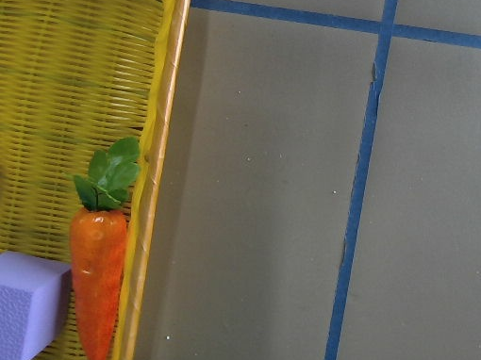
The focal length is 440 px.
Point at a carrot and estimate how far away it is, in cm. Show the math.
Location: (97, 232)
Opposite edges: (80, 341), (110, 148)
Size in the image = √((110 − 80)² + (341 − 148)²) = 195 px
Actual size ≈ 16.0 cm
Distance = focal length × actual size ÷ size in the image = 440 × 16.0 ÷ 195 = 36.1 cm
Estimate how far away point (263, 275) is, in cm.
37.3
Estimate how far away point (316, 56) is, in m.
0.36
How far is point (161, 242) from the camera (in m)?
0.38
